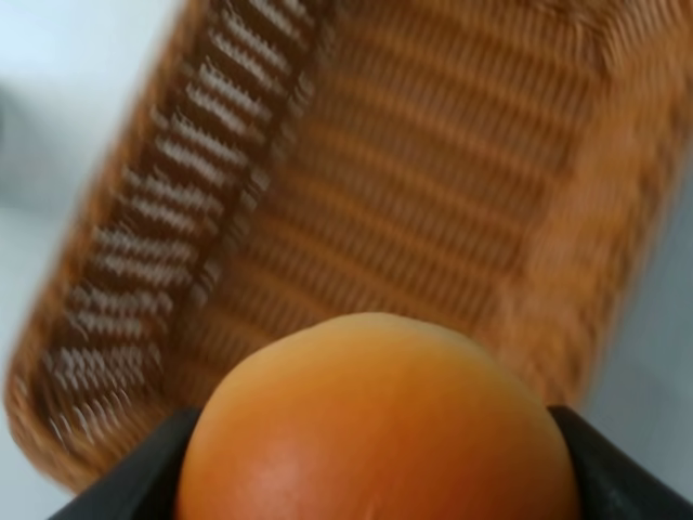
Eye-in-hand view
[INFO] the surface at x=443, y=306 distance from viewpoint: 30.4 cm.
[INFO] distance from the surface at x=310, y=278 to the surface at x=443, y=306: 6.4 cm.
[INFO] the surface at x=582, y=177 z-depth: 28.7 cm.
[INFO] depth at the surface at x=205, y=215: 31.2 cm.
